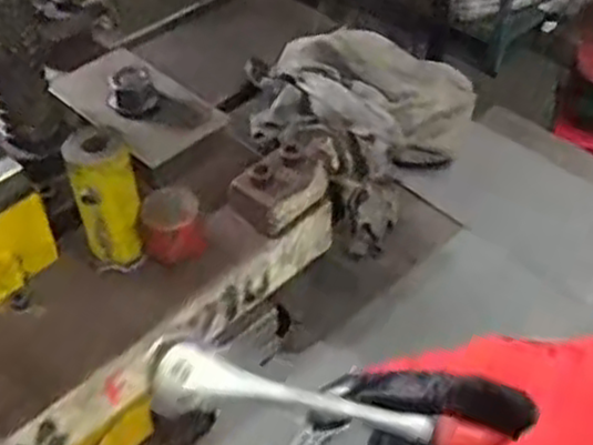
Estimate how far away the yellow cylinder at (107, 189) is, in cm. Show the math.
Edge pixels: (88, 126), (125, 269)
Physical size ~ 9.9 cm
Size in the image = sqrt((125 - 88)**2 + (269 - 126)**2) = 148 px
Focal length ~ 810 px
Distance = focal length * physical size / size in the image = 810 * 9.9 / 148 = 54.2 cm
